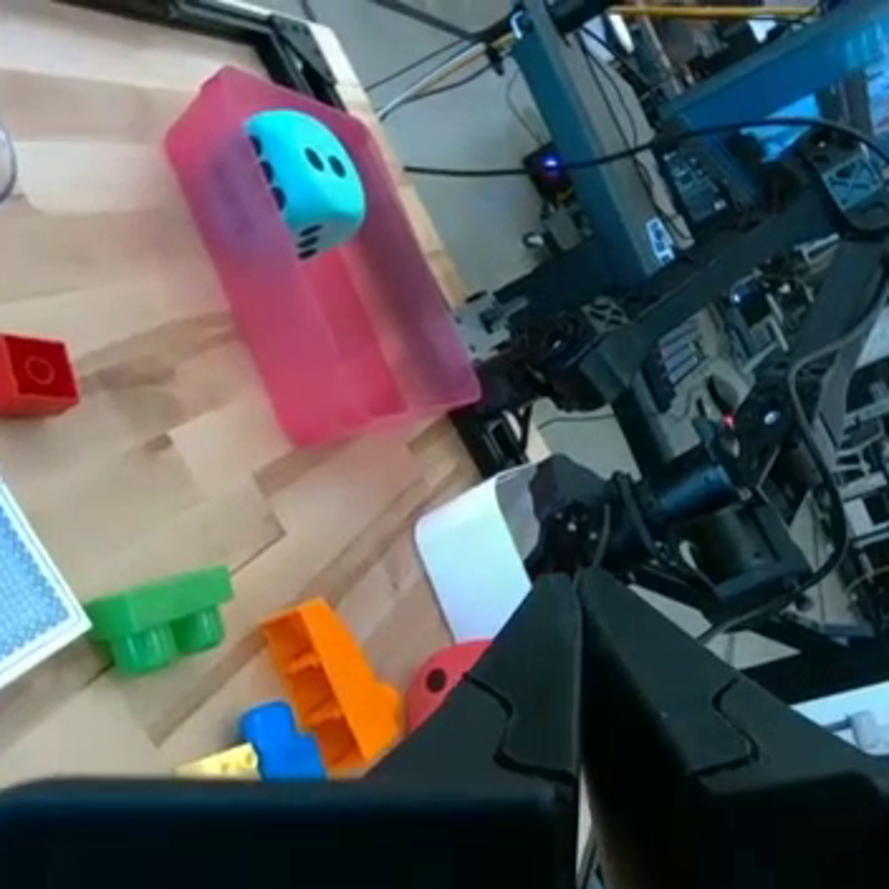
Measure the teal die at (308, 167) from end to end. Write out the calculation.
Physical size ≈ 9.4 cm
Opposite edges: (283, 108), (340, 240)
Size in the image = √((340 − 283)² + (240 − 108)²) = 144 px
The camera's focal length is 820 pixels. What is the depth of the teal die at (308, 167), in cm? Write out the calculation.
Distance = focal length × physical size / size in the image = 820 × 9.4 / 144 = 53.5 cm
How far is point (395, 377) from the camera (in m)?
0.691
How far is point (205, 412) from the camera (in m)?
0.488
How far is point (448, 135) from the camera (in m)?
2.966
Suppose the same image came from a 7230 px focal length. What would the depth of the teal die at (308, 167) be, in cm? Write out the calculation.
Distance = focal length × physical size / size in the image = 7230 × 9.4 / 144 = 472.0 cm
